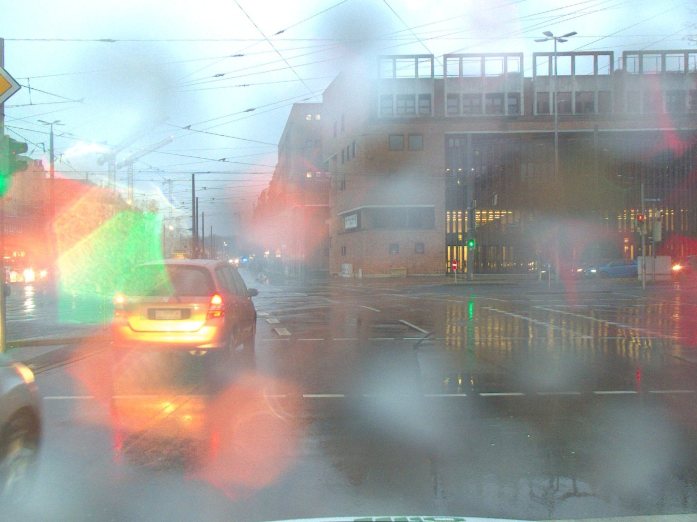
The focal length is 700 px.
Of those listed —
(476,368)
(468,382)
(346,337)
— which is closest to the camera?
(468,382)

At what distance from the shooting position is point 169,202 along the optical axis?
372 inches

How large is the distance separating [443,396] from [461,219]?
2337 inches

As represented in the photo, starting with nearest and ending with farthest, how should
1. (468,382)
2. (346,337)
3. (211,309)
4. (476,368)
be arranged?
(468,382) → (211,309) → (476,368) → (346,337)

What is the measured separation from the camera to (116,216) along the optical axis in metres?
9.43

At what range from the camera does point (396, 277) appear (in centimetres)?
6648

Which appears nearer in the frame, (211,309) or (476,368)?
(211,309)

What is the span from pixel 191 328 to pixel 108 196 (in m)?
3.01

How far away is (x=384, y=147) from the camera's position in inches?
2623

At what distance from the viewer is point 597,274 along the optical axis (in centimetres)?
4109

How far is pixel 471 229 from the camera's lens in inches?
2292

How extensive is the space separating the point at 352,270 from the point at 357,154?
1114 cm

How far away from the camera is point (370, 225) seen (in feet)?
224

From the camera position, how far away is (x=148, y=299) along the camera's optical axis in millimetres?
9374

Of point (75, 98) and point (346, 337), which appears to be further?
point (346, 337)

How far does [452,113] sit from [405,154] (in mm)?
5806

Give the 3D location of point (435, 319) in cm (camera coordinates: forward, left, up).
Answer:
(6626, -820, -530)

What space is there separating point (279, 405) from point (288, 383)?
2.08ft

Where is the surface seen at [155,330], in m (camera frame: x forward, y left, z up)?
(9.35, 2.53, -0.88)

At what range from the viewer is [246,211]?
9.55 metres

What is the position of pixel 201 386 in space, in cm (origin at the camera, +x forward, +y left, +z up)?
(929, 192, -157)

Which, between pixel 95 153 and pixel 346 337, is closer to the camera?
pixel 95 153

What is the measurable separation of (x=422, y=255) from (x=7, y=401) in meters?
63.2
